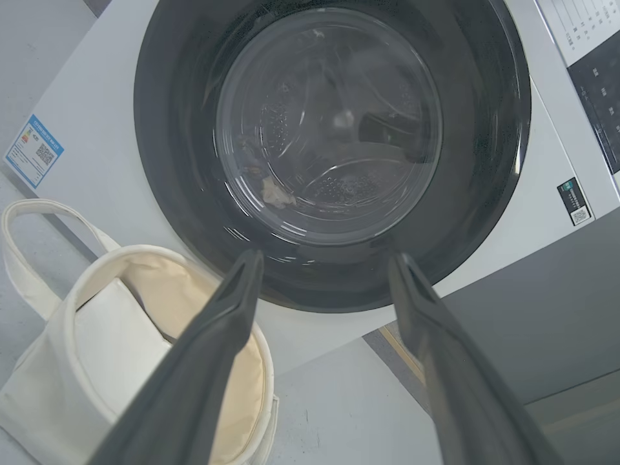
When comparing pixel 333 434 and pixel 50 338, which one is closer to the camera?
pixel 50 338

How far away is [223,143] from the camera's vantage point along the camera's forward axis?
1.497ft

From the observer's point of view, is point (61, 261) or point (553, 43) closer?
point (553, 43)

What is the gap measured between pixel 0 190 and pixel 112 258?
0.34 meters

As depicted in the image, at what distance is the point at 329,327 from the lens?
0.55 m

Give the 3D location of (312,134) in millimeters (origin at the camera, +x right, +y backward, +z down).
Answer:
(4, -439, -136)

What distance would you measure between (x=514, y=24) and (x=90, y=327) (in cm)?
63.2

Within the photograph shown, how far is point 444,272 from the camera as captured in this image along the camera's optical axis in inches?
16.60

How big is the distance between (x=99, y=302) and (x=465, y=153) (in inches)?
20.89

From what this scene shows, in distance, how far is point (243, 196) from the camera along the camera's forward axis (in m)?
0.48

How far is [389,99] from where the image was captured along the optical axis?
39.2 centimetres

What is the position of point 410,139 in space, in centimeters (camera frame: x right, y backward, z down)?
(13.0, -40.1, -12.1)

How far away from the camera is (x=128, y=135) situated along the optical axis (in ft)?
1.58

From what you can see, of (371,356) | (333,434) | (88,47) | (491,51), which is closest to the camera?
(491,51)

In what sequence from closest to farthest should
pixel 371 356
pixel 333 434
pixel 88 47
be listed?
pixel 88 47, pixel 333 434, pixel 371 356

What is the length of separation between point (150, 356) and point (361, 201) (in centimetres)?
42.0

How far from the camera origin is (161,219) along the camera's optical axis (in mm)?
531

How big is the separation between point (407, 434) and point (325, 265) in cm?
103.6

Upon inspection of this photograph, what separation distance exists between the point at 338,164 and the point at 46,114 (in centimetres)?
45.8

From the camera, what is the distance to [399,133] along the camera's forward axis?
1.323 feet

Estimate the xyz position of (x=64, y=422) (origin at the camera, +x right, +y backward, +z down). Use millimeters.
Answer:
(-259, -345, 200)

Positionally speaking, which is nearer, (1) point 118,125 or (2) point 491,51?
(2) point 491,51

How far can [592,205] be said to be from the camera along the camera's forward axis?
0.38m
